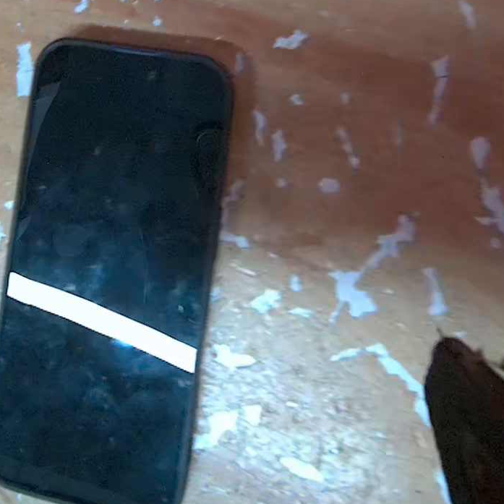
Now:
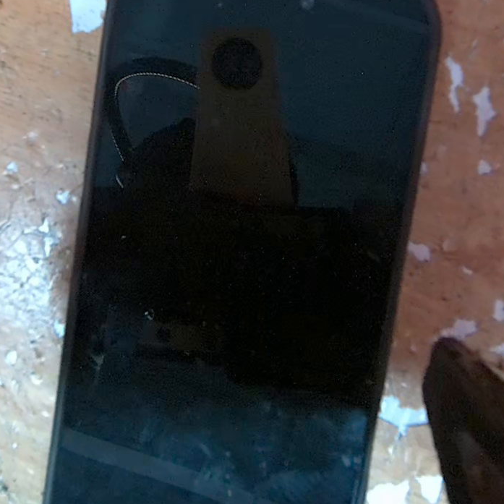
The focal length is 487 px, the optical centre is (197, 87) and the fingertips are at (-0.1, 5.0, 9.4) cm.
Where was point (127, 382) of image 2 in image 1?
[41, 328]
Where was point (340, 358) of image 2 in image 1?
[176, 310]
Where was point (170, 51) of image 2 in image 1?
[68, 111]
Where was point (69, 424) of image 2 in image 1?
[2, 356]
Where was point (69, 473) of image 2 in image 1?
[2, 392]
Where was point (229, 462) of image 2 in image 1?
[105, 384]
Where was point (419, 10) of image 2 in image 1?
[219, 84]
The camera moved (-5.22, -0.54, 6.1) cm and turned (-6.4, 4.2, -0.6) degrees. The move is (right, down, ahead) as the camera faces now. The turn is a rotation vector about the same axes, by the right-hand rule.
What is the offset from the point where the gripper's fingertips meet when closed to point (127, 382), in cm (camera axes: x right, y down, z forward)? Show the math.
Match in image 1: (41, 328)
Lens distortion: small
Without the rotation = (41, 328) rotated by (6.4, -4.2, 0.6) degrees = (7, 267)
Disparity in x = 7 - 127 = -120 px
Pixels from centre = 7 - 197 = -190 px
Depth = (focal length * move right - pixels from centre * move ahead) / disparity = (487 * (-5.22) - (-190) * 6.1) / (-120) = (-2542.14 - (-1159)) / (-120) = -1383.14 / (-120) = 11.5 cm
Right of the camera ≈ -1.6 cm
Down from the camera ≈ 6.5 cm
Offset = (right, down, depth) - fingertips = (-1.6, 6.5, 11.5) - (-0.1, 5.0, 9.4) = (-1.5, 1.5, 2.1) cm
Between the fingers? no
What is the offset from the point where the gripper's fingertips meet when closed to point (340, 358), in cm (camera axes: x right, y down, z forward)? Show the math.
Match in image 1: (176, 310)
Lens distortion: small
Without the rotation = (176, 310) rotated by (6.4, -4.2, 0.6) degrees = (140, 248)
Disparity in x = 140 - 340 = -200 px
Pixels from centre = 140 - 197 = -57 px
Depth = (focal length * move right - pixels from centre * move ahead) / disparity = (487 * (-5.22) - (-57) * 6.1) / (-200) = (-2542.14 - (-347.7)) / (-200) = -2194.44 / (-200) = 11.0 cm
Right of the camera ≈ 3.2 cm
Down from the camera ≈ 5.8 cm
Offset = (right, down, depth) - fingertips = (3.2, 5.8, 11.0) - (-0.1, 5.0, 9.4) = (3.3, 0.8, 1.6) cm
Between the fingers? maybe
